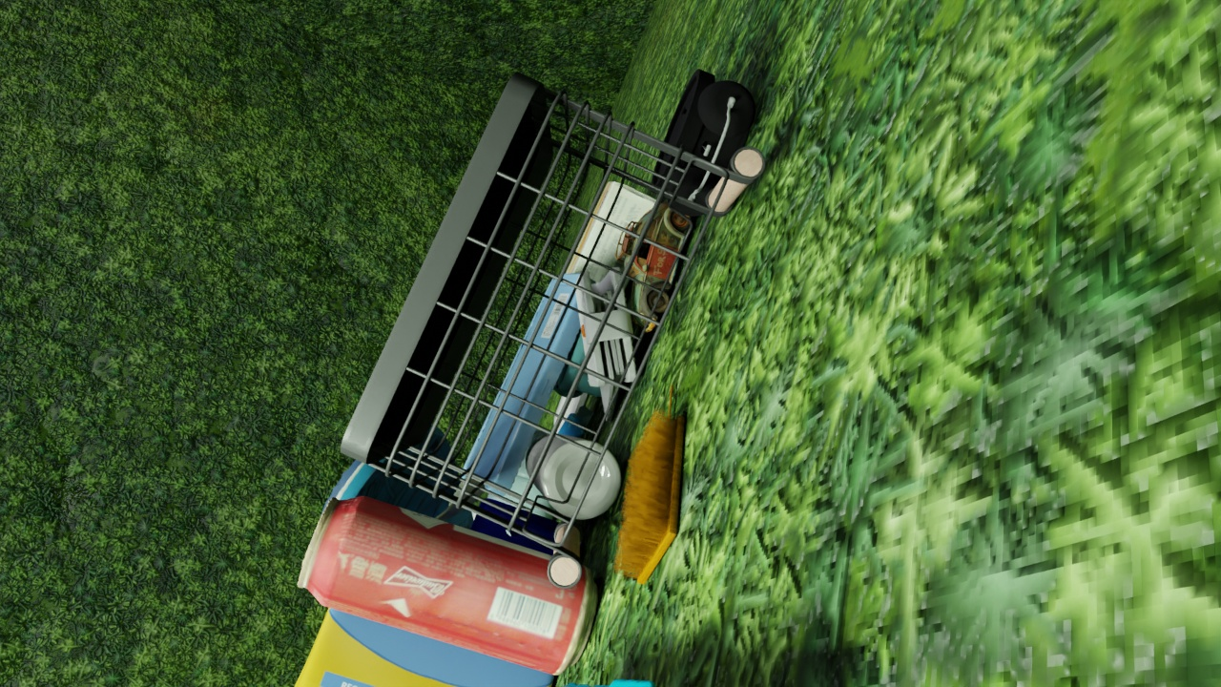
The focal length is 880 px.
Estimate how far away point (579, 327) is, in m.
0.425
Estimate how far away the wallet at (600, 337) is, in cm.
68.8
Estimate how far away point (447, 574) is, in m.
0.494
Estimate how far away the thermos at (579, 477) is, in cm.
68.3
